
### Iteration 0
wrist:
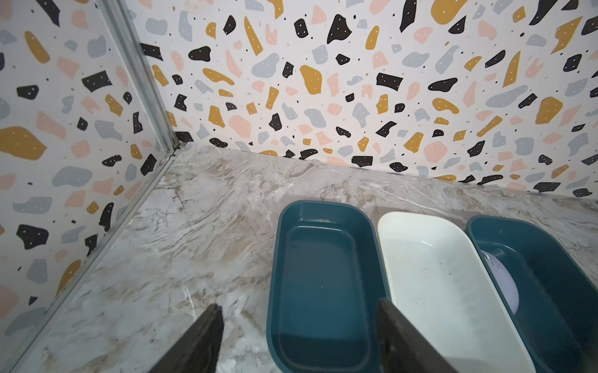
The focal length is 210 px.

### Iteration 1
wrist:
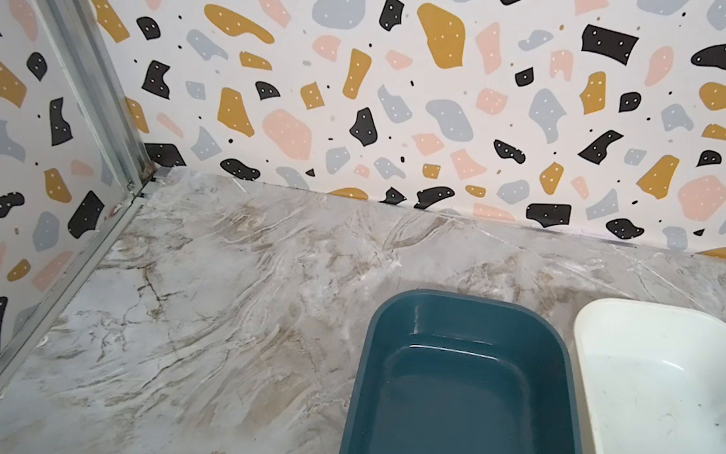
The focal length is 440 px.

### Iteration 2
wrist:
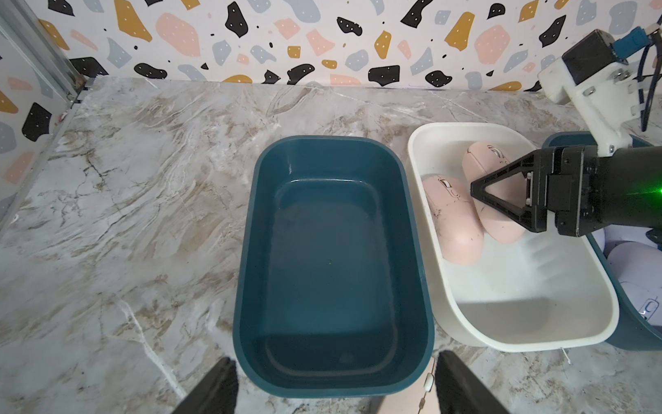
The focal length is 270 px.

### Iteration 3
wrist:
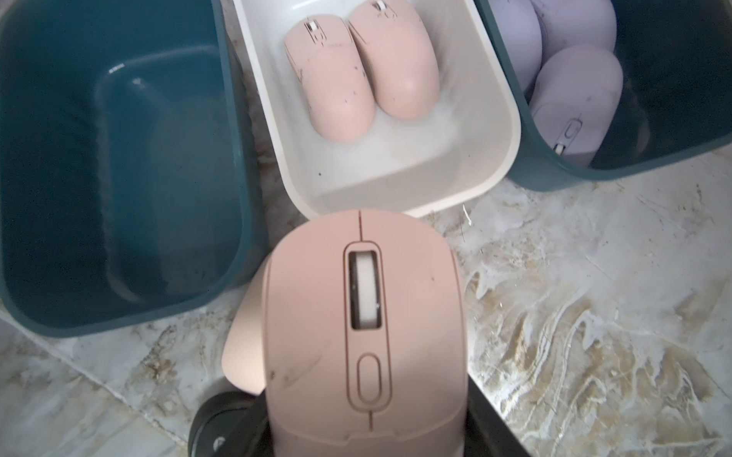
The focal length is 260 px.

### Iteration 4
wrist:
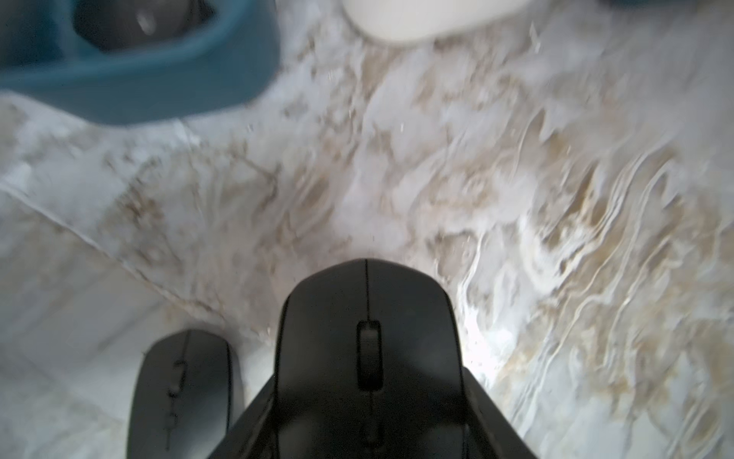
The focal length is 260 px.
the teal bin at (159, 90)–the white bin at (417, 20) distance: 0.16 m
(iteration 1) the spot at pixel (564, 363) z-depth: 0.32 m
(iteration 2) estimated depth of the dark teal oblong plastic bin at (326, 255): 0.31 m
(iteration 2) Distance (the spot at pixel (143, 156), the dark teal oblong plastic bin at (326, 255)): 0.28 m
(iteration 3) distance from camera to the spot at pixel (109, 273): 0.21 m
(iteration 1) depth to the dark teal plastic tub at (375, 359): 0.34 m
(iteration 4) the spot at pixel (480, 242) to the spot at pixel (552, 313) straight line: 0.07 m
